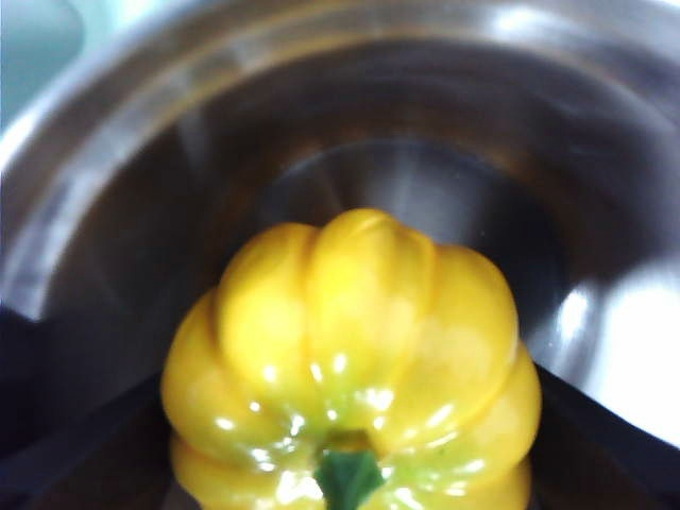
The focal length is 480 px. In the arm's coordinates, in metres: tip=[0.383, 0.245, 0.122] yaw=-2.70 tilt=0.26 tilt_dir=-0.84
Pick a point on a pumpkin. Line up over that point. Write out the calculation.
Pumpkin: at (352, 360)
Going straight down, the gripper lands at: (352, 368)
Gap right in the picture ≈ 0.004 m
Gap up in the picture ≈ 0.019 m
Picture right, in the arm's axes = (cos(yaw), sin(yaw)) = (cos(-2.70), sin(-2.70)) = (-0.904, -0.427)
Picture up, in the arm's axes = (-sin(yaw), cos(yaw)) = (0.427, -0.904)
Move = gap right × picture right + gap up × picture up = 0.004 × (-0.904, -0.427) + 0.019 × (0.427, -0.904) = (0.004, -0.019) m
New position = tip + move = (0.383, 0.245) + (0.004, -0.019) = (0.387, 0.226) m
Distance to move = √(0.004² + (-0.019)²) = 0.019 m
Lined up before moving (within 0.02 m)? 0.019 < 0.02, so yes
